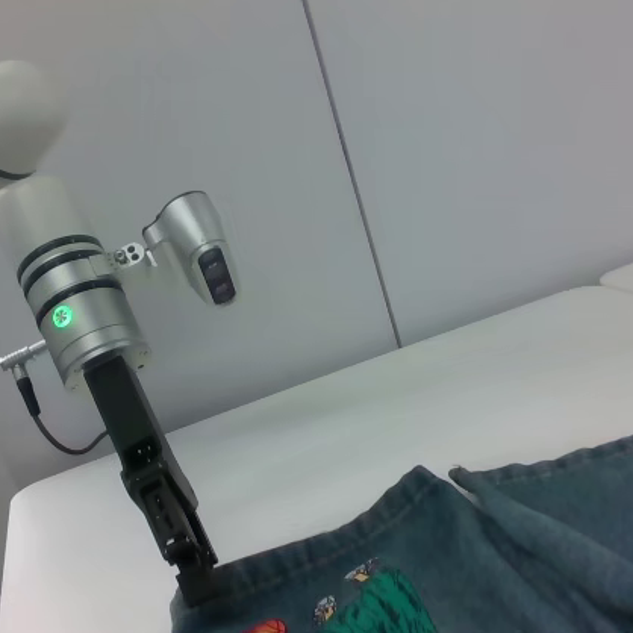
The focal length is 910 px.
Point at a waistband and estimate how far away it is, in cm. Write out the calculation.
Pixel: (241, 579)
Endpoints: (174, 614), (443, 481)
Size in the image = √((443 − 174)² + (614 − 481)²) = 300 px
True size ≈ 16.6 cm
Distance from the camera = focal length × true size / size in the image = 910 × 16.6 / 300 = 50.4 cm
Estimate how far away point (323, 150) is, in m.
0.820
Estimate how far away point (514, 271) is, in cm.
88.5
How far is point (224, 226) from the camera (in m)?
0.823
